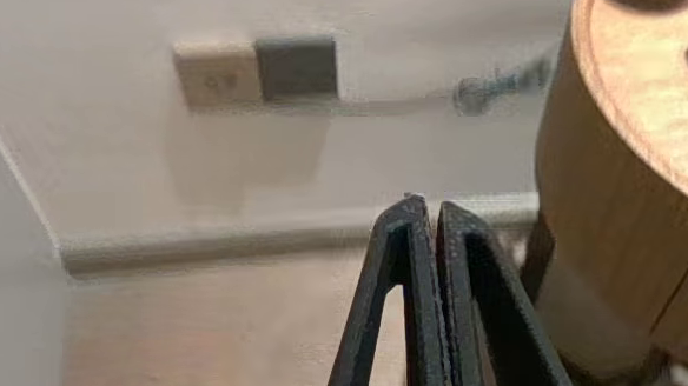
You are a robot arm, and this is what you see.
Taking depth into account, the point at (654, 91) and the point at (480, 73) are 15.4 in apart.
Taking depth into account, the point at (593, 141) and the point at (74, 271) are 33.6 in apart.
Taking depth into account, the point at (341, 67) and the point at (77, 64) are 11.2 in apart.
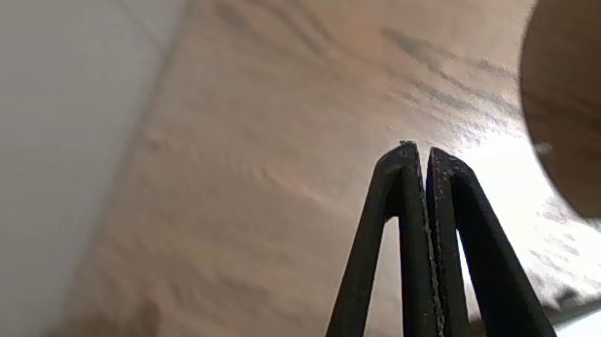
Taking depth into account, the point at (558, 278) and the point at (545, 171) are 5.8 in apart.
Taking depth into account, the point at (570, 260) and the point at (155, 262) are 22.0 in apart.
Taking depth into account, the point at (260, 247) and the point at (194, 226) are 3.7 in apart.
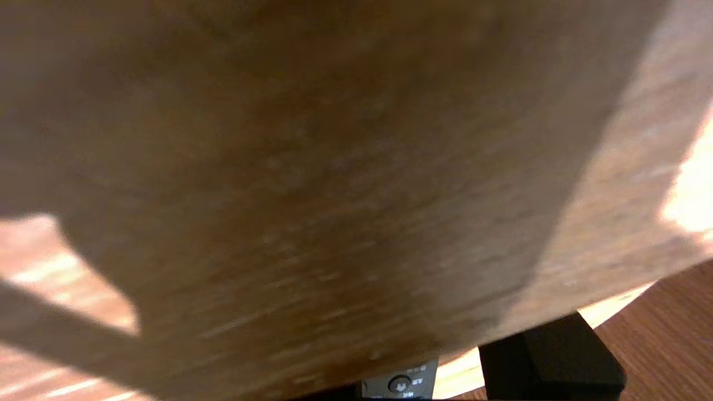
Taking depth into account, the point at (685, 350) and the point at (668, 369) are 0.5 in apart.
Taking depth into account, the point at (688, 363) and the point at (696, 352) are 0.3 in apart.
